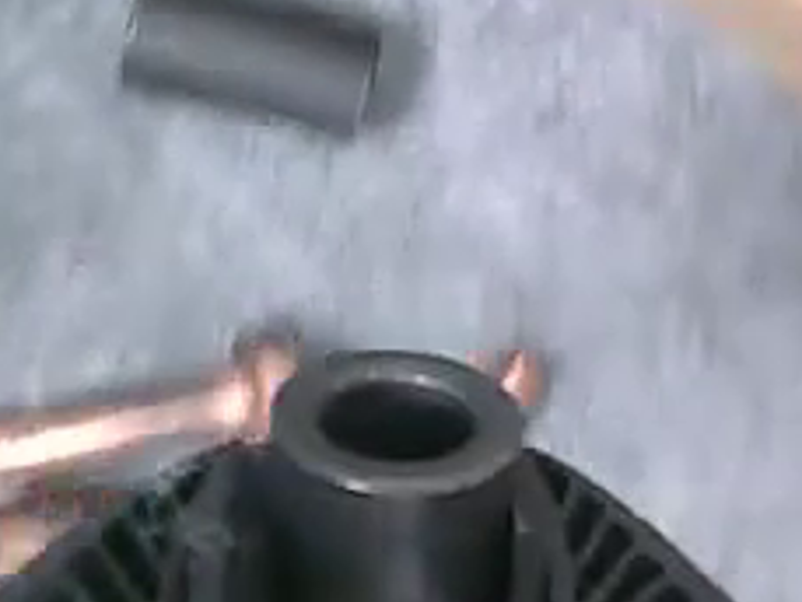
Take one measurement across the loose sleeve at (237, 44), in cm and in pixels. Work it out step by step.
Real span ≈ 3.5 cm
Opposite edges: (132, 20), (377, 78)
Span in pixels = √((377 - 132)² + (78 - 20)²) = 252 px
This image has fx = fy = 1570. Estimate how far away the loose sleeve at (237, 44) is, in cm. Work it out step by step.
Distance from the camera = focal length · real span / span in pixels = 1570 · 3.5 / 252 = 21.8 cm
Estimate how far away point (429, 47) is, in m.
0.238
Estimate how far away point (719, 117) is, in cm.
24.5
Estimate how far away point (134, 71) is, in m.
0.220
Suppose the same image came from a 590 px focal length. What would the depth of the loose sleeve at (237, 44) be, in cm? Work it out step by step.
Distance from the camera = focal length · real span / span in pixels = 590 · 3.5 / 252 = 8.2 cm
